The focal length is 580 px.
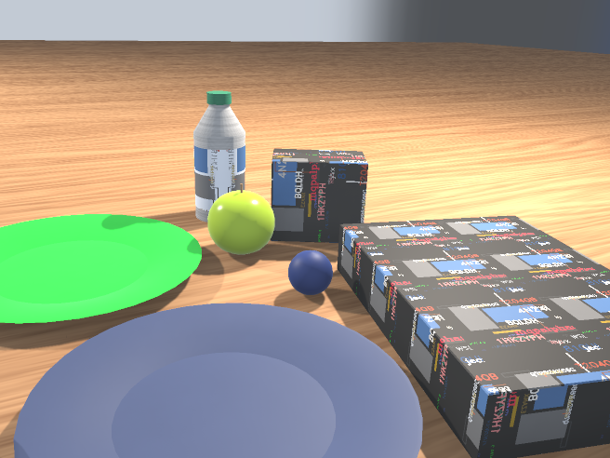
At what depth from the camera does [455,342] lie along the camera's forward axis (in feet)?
1.267

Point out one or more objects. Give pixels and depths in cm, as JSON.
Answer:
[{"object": "ball", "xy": [310, 272], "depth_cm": 52.8}, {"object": "box", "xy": [510, 332], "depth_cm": 40.1}, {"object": "plate", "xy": [59, 268], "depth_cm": 57.5}, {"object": "bottle", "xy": [218, 153], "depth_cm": 69.4}]

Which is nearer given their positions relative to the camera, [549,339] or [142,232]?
[549,339]

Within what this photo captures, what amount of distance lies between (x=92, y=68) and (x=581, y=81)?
2.165 m

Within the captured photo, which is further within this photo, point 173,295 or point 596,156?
point 596,156

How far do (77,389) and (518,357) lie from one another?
0.950ft

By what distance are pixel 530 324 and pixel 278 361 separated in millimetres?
185

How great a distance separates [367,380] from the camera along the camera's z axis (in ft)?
1.334

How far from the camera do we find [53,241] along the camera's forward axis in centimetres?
63.7

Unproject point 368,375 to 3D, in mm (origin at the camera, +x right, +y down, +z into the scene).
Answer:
(45, 104, 411)

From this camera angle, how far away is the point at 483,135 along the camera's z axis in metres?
1.337

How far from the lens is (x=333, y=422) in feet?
1.235

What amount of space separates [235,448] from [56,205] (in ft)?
1.764

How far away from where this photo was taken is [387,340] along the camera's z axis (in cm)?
48.2

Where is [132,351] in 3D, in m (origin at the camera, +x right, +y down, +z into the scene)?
(-0.130, 0.092, 0.429)

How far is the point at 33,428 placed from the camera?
1.111 ft

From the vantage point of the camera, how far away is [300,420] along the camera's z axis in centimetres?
37.7
